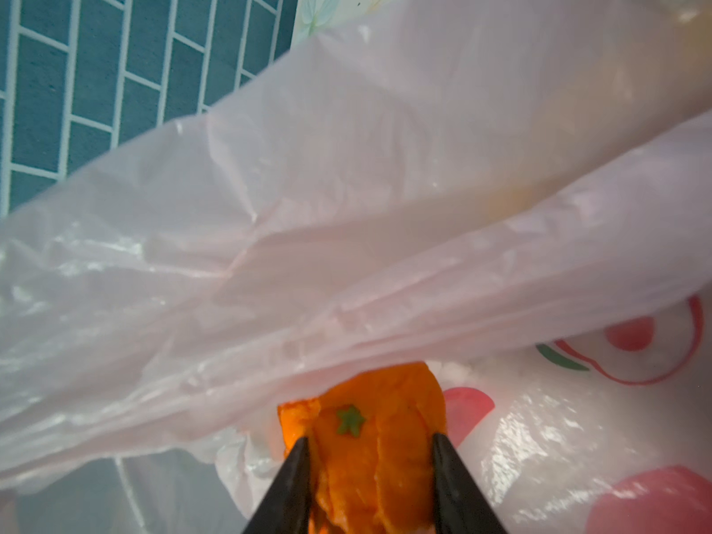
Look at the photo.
Input: If you stretched a string from the orange fruit at (378, 466) straight to pixel (313, 452), how long would it be? In inches, please.
Output: approximately 0.7 inches
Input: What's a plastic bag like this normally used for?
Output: It's normally used for carrying or holding items.
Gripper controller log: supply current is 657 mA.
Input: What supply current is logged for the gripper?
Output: The gripper's supply current is logged as 657 mA.
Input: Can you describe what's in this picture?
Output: A gripper with two dark fingers is at a bright orange item with a green star-shaped mark, partly under a translucent whitish plastic bag, with blue-green brick-pattern tiling in the top left corner.
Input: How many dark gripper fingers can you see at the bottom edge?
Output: Two fingers.
